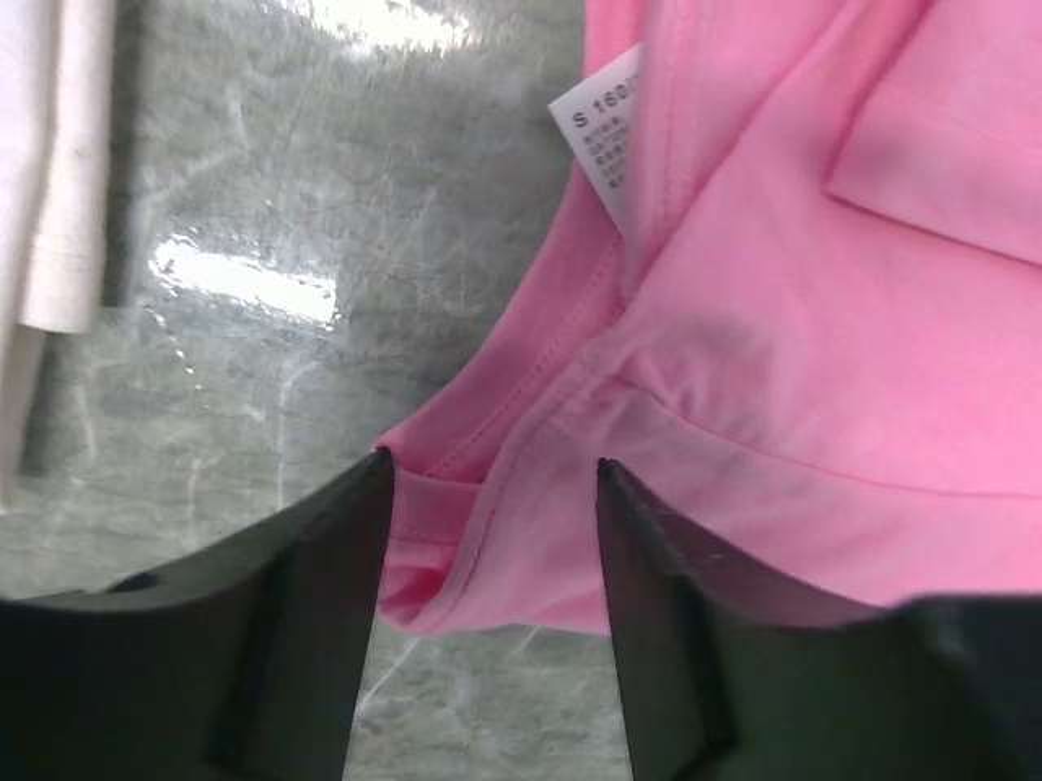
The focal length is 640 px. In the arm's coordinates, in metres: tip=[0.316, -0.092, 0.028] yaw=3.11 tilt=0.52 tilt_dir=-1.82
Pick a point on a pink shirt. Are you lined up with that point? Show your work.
Pink shirt: at (805, 340)
Where the gripper would land: (490, 451)
Error right in the picture ≈ 0.075 m
Error up in the picture ≈ 0.028 m
Picture right, in the arm's axes = (cos(yaw), sin(yaw)) = (cos(3.11), sin(3.11)) = (-1.000, 0.032)
Picture up, in the arm's axes = (-sin(yaw), cos(yaw)) = (-0.032, -1.000)
Move = error right × picture right + error up × picture up = 0.075 × (-1.000, 0.032) + 0.028 × (-0.032, -1.000) = (-0.076, -0.026) m
New position = tip + move = (0.316, -0.092) + (-0.076, -0.026) = (0.240, -0.118) m
Length of the move = √((-0.076)² + (-0.026)²) = 0.080 m
Lined up (within 0.02 m)? 0.080 ≥ 0.02, so no
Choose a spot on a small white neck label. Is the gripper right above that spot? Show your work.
Small white neck label: at (591, 113)
Where the gripper would land: (490, 451)
Error right in the picture ≈ 0.023 m
Error up in the picture ≈ 0.078 m
Picture right, in the arm's axes = (cos(yaw), sin(yaw)) = (cos(3.11), sin(3.11)) = (-1.000, 0.032)
Picture up, in the arm's axes = (-sin(yaw), cos(yaw)) = (-0.032, -1.000)
Move = error right × picture right + error up × picture up = 0.023 × (-1.000, 0.032) + 0.078 × (-0.032, -1.000) = (-0.025, -0.077) m
New position = tip + move = (0.316, -0.092) + (-0.025, -0.077) = (0.291, -0.169) m
Length of the move = √((-0.025)² + (-0.077)²) = 0.081 m
Lined up (within 0.02 m)? 0.081 ≥ 0.02, so no
